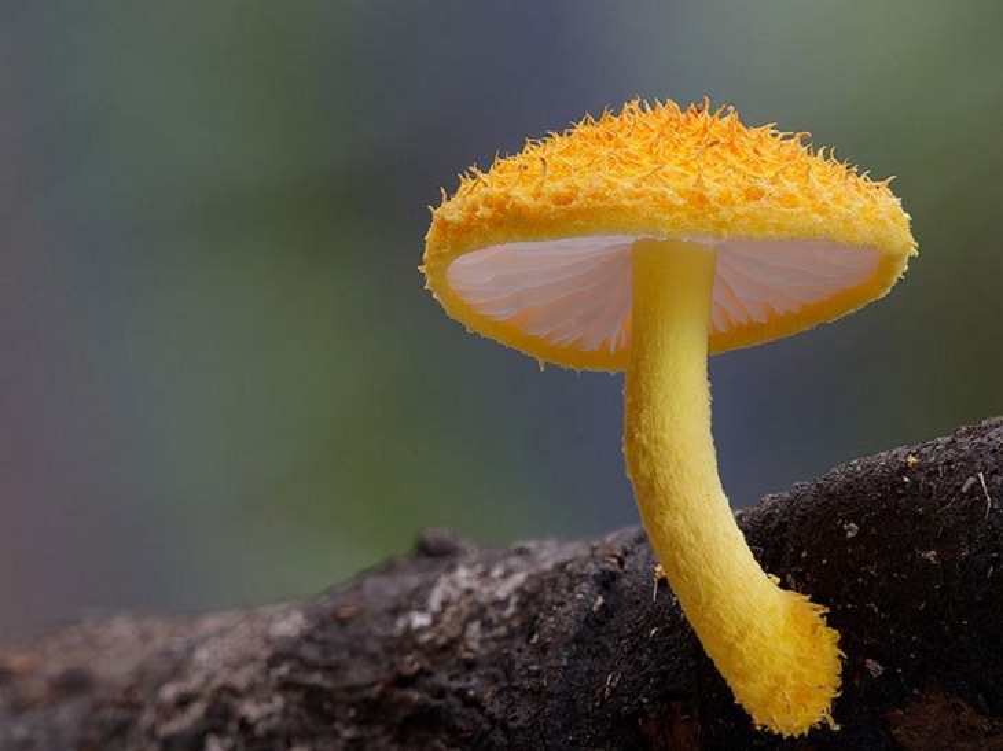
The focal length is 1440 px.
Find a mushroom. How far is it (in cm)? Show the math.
Pixel: (658, 308)
Edge pixels: (614, 116), (801, 731)
Size in pixels = √((801 - 614)² + (731 - 116)²) = 643 px
True size ≈ 3.1 cm
Depth = focal length · true size / size in pixels = 1440 · 3.1 / 643 = 6.9 cm
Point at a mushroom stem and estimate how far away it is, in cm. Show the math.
Pixel: (698, 507)
Edge pixels: (636, 243), (785, 733)
Size in pixels = √((785 - 636)² + (733 - 243)²) = 512 px
True size ≈ 2.5 cm
Depth = focal length · true size / size in pixels = 1440 · 2.5 / 512 = 7.0 cm
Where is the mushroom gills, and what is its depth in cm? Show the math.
Pixel: (599, 284)
Edge pixels: (455, 289), (871, 272)
Size in pixels = √((871 - 455)² + (289 - 272)²) = 416 px
True size ≈ 2.3 cm
Depth = focal length · true size / size in pixels = 1440 · 2.3 / 416 = 8.0 cm
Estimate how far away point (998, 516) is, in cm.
6.6
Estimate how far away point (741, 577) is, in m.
0.07
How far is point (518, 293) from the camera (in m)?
0.08
